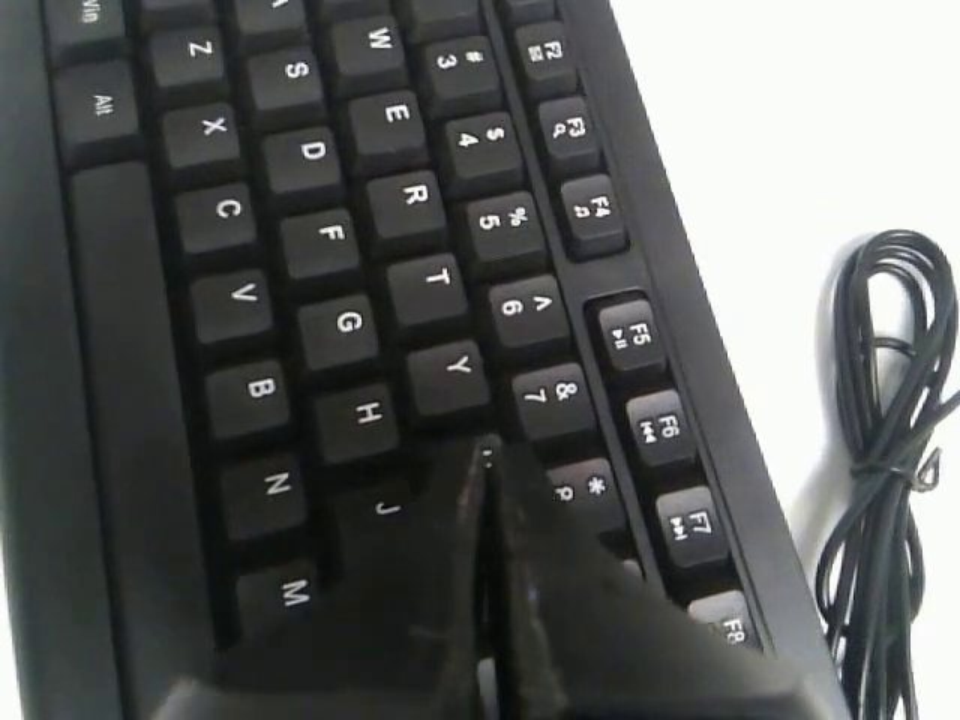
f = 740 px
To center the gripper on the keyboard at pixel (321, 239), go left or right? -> Left.
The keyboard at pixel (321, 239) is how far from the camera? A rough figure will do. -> Roughly 0.15 m.
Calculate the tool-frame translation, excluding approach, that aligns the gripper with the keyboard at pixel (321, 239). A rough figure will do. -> 0.03 m left and 0.04 m up.
